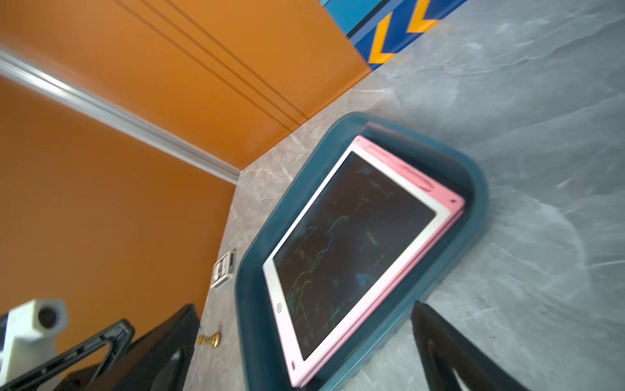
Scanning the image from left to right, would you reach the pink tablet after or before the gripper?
after
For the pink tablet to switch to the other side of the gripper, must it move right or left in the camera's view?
left
